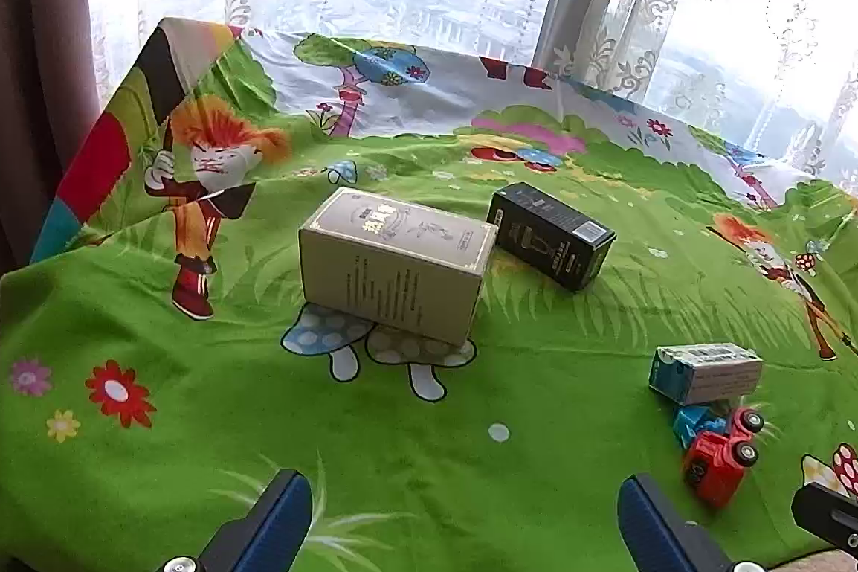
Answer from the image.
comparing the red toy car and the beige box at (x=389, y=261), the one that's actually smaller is the red toy car.
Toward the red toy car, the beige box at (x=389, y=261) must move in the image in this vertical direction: down.
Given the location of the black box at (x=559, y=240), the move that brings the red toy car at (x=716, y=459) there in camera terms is 61mm left, 126mm up and 95mm forward.
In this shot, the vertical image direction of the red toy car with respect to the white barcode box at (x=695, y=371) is down.
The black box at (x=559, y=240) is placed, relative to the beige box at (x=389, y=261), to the right in this shot.
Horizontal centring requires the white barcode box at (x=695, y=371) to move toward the left.
